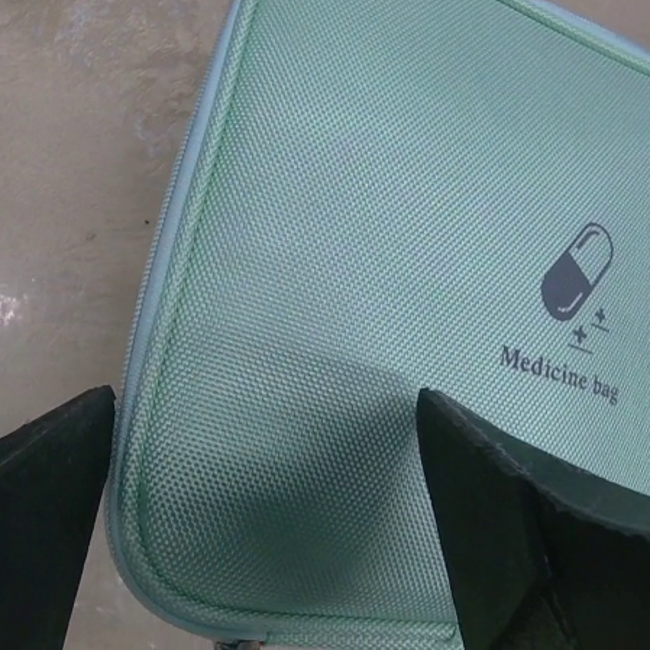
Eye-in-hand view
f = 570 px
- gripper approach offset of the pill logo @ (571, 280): 4.7 centimetres
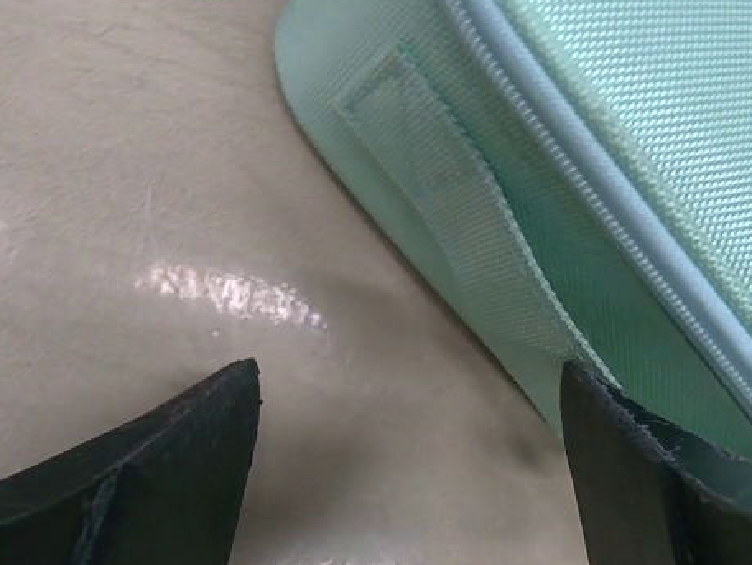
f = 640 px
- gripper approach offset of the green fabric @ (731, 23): 4.3 centimetres
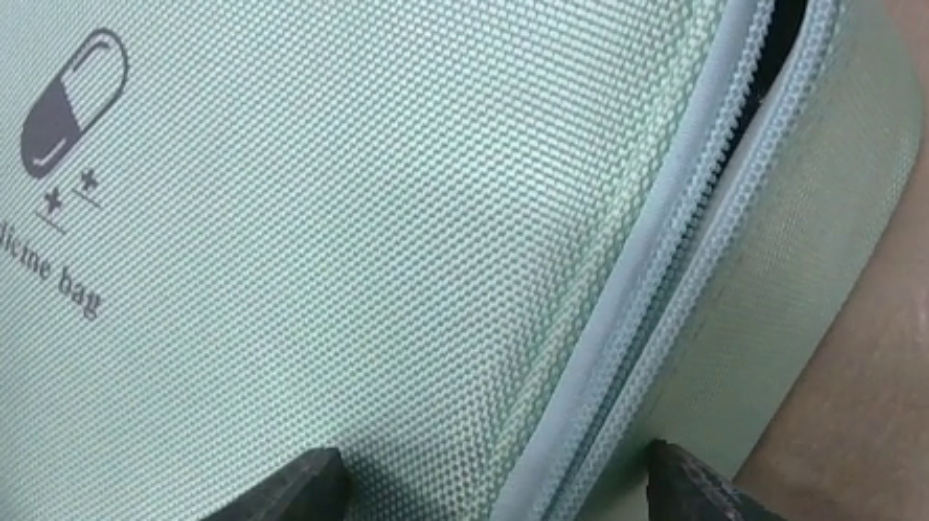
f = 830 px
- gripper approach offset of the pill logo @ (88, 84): 7.5 centimetres
